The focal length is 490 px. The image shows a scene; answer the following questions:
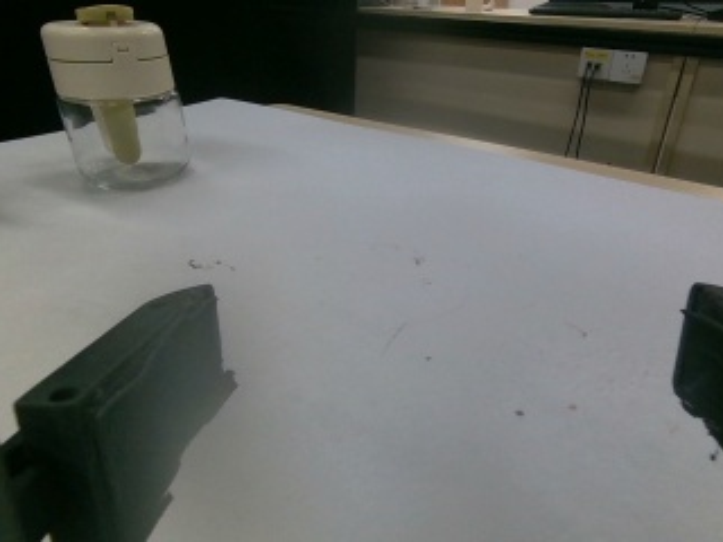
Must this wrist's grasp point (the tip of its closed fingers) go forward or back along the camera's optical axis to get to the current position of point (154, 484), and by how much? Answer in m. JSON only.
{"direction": "back", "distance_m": 0.041}

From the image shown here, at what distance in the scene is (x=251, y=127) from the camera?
561 millimetres

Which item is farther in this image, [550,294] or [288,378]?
[550,294]

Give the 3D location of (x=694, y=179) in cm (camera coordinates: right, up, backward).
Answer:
(92.7, 25.5, -128.4)

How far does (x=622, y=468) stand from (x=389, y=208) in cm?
23.7

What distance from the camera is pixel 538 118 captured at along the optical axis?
1.461 metres

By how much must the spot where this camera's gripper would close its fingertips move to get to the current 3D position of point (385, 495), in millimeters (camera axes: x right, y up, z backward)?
(-11, -67, -49)

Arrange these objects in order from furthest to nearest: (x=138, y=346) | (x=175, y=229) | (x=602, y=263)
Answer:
(x=175, y=229)
(x=602, y=263)
(x=138, y=346)

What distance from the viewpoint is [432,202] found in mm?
367

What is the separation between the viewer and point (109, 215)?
36.2cm

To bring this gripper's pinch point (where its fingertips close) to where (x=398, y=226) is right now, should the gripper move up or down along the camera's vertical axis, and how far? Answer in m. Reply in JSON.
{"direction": "up", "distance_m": 0.036}

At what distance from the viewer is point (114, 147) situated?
1.240 feet

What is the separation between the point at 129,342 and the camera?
0.232 ft

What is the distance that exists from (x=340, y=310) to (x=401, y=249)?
0.073 metres

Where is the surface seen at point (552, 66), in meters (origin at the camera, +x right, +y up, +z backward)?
(0.553, 0.593, -1.373)

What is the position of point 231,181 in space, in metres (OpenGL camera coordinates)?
(-0.106, 0.073, -0.414)

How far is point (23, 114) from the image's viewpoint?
797 mm

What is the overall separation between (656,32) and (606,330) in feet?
4.347

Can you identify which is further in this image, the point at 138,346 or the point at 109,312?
the point at 109,312

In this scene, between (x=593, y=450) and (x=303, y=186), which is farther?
(x=303, y=186)

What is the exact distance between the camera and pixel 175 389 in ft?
0.246

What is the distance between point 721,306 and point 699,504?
0.366 feet

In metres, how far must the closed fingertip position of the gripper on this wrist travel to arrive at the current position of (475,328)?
0.130

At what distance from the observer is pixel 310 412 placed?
19.3 centimetres

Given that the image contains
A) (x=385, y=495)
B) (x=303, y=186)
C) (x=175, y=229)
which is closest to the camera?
(x=385, y=495)

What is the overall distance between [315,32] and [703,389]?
133.2 centimetres

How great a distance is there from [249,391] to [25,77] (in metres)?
0.815
